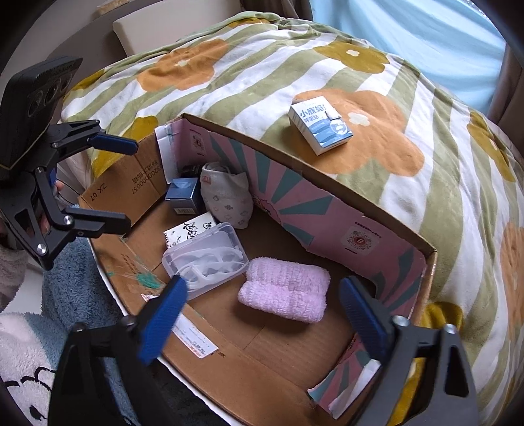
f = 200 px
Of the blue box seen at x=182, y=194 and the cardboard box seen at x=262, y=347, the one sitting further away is the blue box.
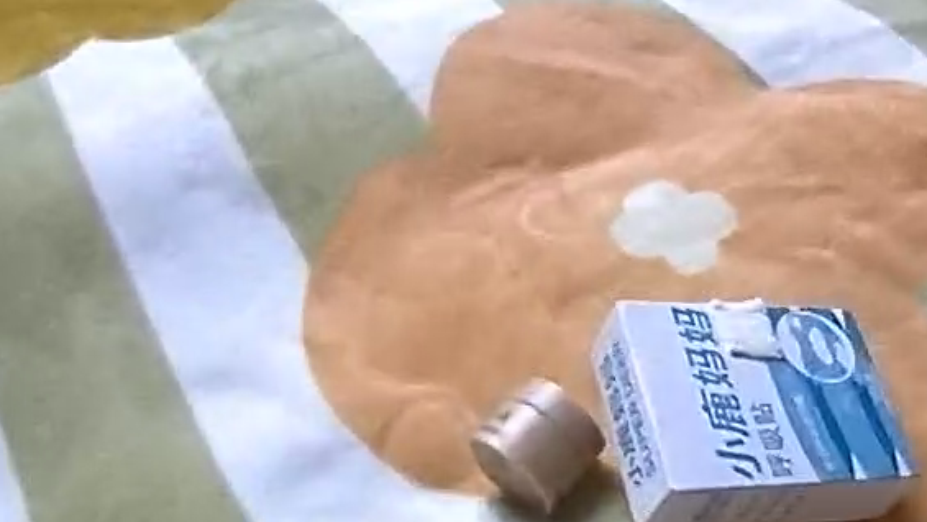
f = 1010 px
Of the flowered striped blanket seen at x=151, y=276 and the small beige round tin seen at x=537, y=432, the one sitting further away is the flowered striped blanket.
